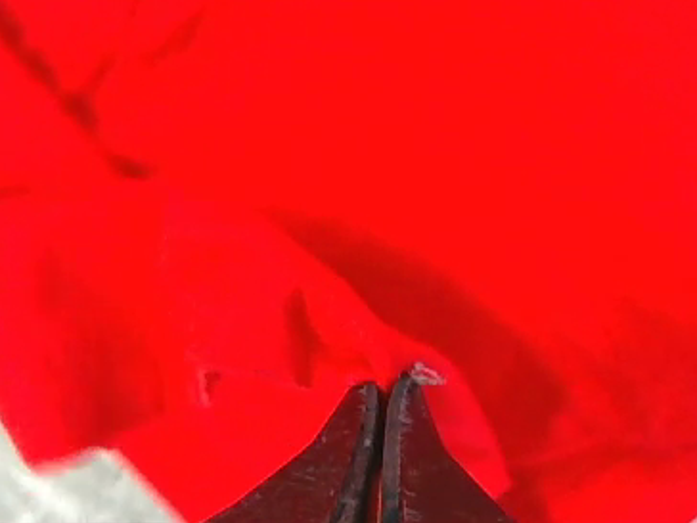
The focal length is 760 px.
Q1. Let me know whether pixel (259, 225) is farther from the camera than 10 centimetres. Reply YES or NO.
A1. YES

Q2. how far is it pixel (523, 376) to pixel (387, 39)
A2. 10.6 centimetres

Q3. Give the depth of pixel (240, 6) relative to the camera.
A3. 21.0 centimetres

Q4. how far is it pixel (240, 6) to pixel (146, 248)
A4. 7.3 centimetres

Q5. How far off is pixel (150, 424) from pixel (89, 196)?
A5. 7.2 centimetres

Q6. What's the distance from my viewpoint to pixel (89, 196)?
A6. 22.8 centimetres

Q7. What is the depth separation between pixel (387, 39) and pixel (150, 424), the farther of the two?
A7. 3.2 centimetres

